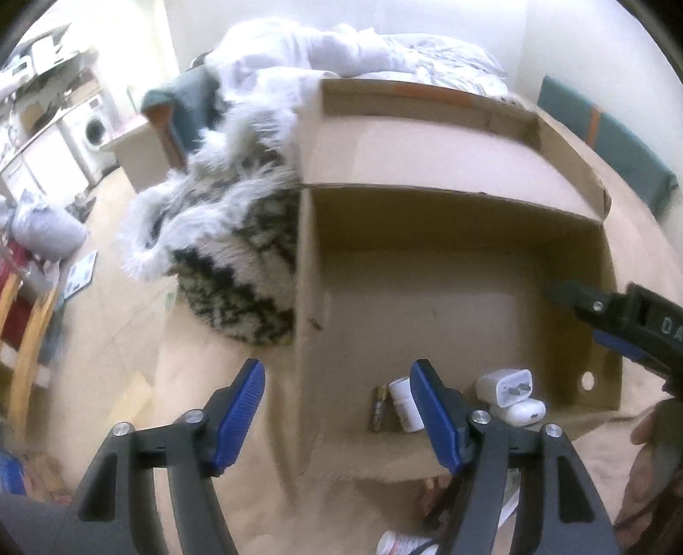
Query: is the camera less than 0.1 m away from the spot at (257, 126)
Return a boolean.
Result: false
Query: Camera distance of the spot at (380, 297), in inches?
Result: 10.0
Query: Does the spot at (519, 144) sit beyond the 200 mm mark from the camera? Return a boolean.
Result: true
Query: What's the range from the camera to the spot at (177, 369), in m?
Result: 0.244
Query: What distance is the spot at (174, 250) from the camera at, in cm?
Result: 23.7
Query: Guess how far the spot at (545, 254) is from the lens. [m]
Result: 0.250
